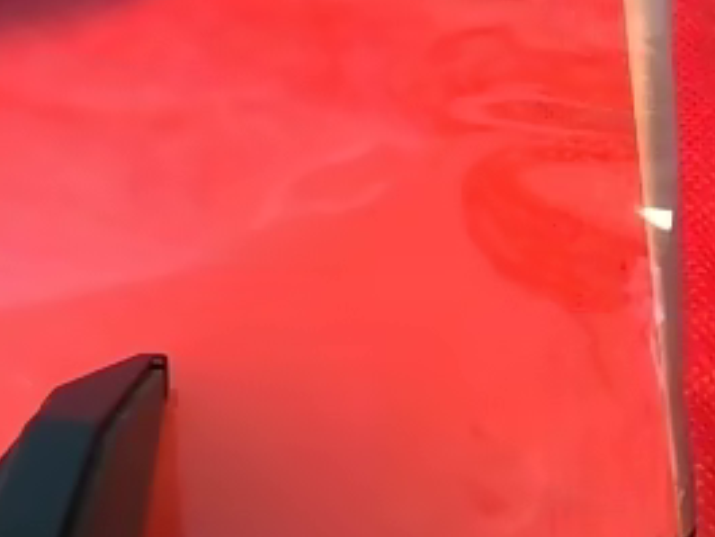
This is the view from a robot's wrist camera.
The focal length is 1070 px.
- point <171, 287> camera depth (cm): 13
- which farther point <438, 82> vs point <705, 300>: point <438, 82>
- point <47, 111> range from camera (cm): 14
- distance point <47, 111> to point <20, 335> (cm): 3
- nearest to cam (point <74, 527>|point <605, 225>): point <74, 527>
